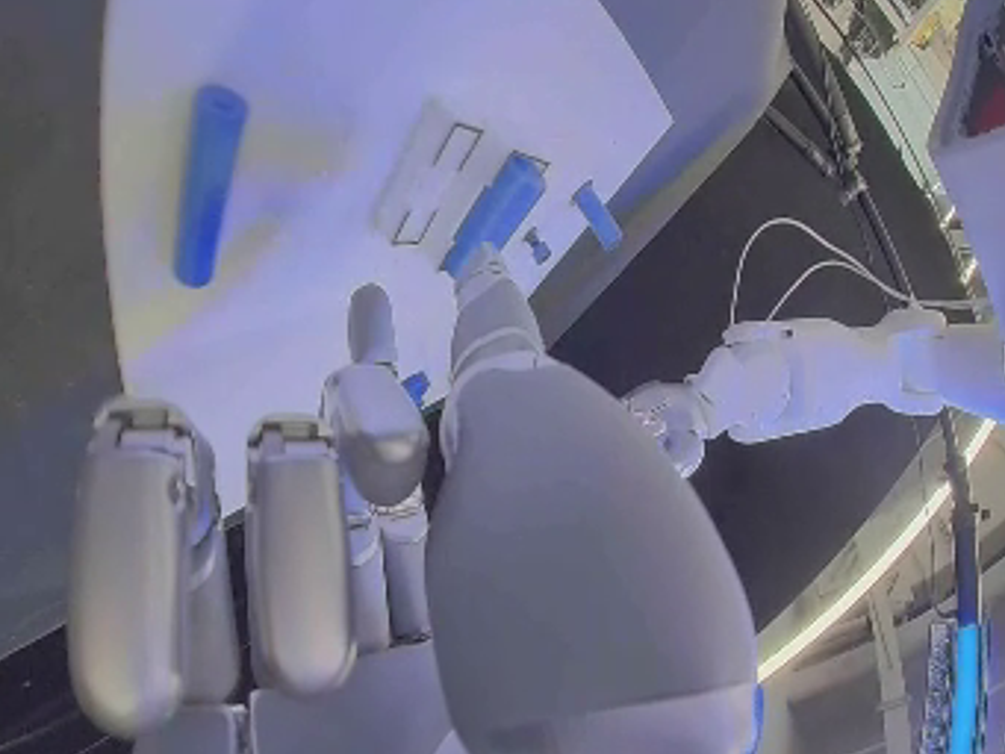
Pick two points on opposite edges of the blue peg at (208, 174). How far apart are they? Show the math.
Physical span ≈ 4.9 cm
Opposite edges: (190, 287), (223, 87)
Span in pixels = √((223 − 190)² + (287 − 87)²) = 203 px
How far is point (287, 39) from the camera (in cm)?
8.3
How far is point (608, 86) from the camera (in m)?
0.19
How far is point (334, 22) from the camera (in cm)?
8.7
